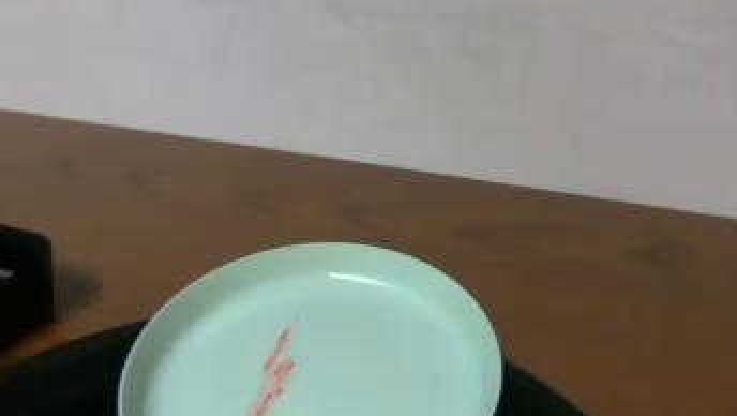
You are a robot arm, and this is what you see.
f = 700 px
Let me know the depth of the spot at pixel (271, 194). (in centimeters) Roughly is fine.

59 centimeters.

When you look at this photo, can you tell me which of the two, the spot at pixel (483, 241) or the spot at pixel (356, 46), is positioned farther away from the camera that took it?

The spot at pixel (356, 46).

Say whether the spot at pixel (663, 88) sits closer to the lens than the spot at pixel (129, 24) does.

Yes.

Please report the distance between the lens and the spot at pixel (502, 54). (in centimeters) Roughly is fine.

57 centimeters.

